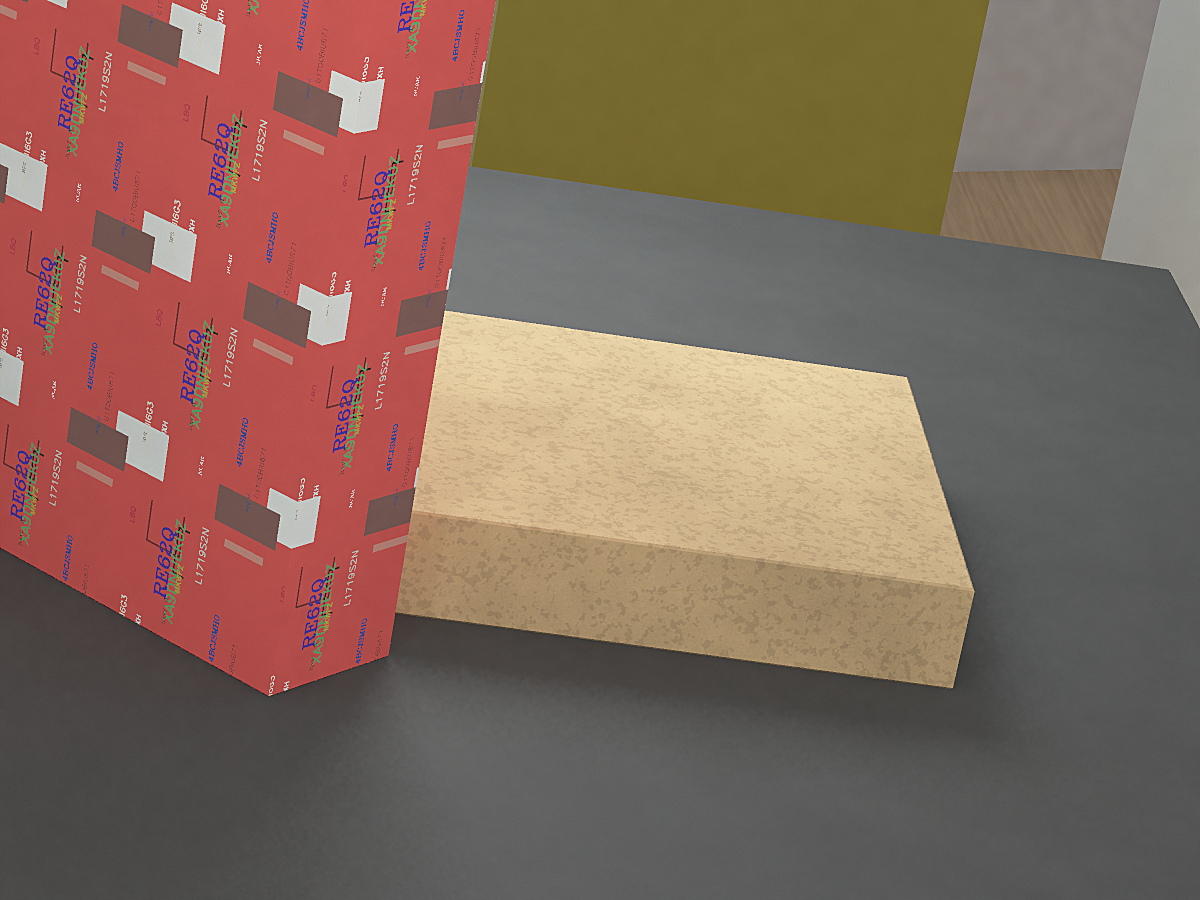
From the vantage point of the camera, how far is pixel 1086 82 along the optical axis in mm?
4759

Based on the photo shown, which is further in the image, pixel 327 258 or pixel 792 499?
pixel 792 499

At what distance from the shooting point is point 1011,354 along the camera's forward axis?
5.240ft

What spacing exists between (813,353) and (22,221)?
17.07 inches

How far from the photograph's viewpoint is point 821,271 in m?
1.66

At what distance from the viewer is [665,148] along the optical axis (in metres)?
3.35

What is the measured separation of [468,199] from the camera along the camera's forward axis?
1.66 metres

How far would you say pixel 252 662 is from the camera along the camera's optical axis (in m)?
1.19

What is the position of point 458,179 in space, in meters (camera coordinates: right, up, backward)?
(-0.043, 0.082, -1.167)

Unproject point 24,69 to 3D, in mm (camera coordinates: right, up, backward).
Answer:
(-179, 118, -1204)

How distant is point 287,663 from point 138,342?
109mm

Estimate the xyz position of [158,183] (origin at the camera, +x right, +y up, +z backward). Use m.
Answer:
(-0.134, 0.081, -1.176)

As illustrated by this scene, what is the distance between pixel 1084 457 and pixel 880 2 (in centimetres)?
185.0

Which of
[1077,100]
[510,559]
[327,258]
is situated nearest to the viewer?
[327,258]

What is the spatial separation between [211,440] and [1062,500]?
0.40 metres

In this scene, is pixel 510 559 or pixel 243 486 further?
pixel 510 559

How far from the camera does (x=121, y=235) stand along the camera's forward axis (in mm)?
1191

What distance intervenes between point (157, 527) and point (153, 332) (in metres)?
0.06

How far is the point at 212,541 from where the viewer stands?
119.1 centimetres

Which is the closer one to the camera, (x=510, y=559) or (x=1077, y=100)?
(x=510, y=559)

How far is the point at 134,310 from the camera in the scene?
1.19 m

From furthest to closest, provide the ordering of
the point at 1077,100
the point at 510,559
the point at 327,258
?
the point at 1077,100 → the point at 510,559 → the point at 327,258
